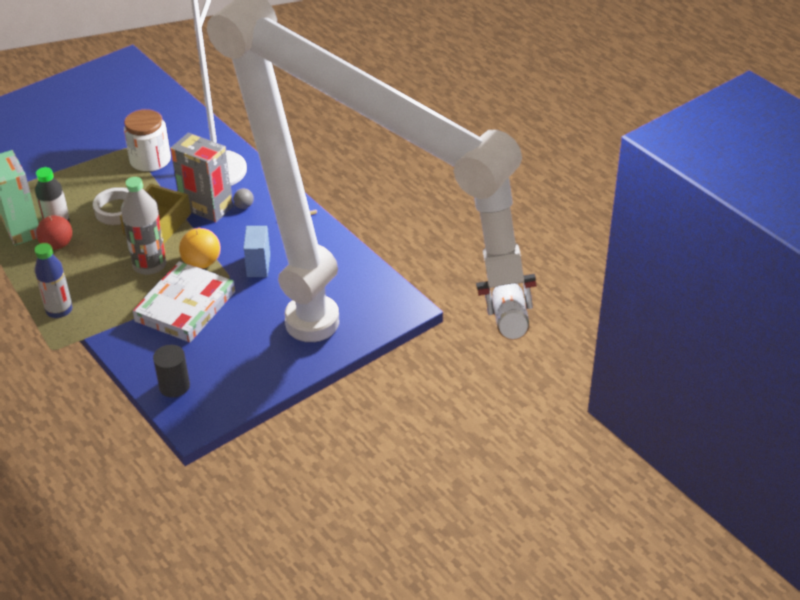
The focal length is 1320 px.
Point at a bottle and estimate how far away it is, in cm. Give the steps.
Location: (142, 229)
Edges: (125, 228), (159, 222)
Size in the image = sqrt((159 - 125)**2 + (228 - 222)**2) = 35 px
True size ~ 6.5 cm
Distance = focal length * true size / size in the image = 1320 * 6.5 / 35 = 245.1 cm
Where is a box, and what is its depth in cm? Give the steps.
Location: (203, 175)
Edges: (196, 136), (207, 218)
Size in the image = sqrt((207 - 196)**2 + (218 - 136)**2) = 83 px
True size ~ 17.3 cm
Distance = focal length * true size / size in the image = 1320 * 17.3 / 83 = 275.1 cm
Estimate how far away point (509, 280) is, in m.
2.14
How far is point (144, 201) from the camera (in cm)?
253.0
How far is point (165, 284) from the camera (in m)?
2.56
